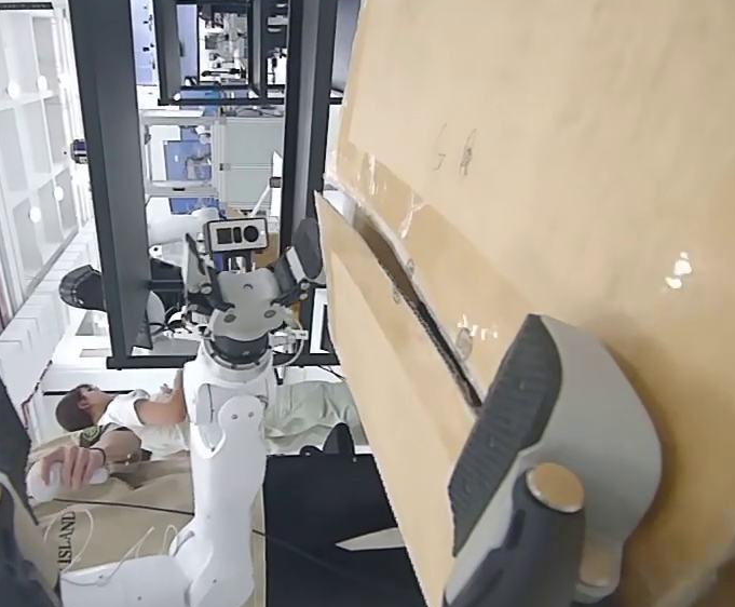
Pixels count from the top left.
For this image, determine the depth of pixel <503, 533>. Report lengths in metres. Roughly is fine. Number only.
0.07
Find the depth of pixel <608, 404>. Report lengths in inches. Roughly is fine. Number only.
3
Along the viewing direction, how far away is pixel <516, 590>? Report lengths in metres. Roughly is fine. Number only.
0.06
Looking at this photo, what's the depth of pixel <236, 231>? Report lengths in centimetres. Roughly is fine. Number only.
54
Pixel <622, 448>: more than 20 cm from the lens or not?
No
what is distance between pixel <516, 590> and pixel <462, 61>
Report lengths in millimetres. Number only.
130
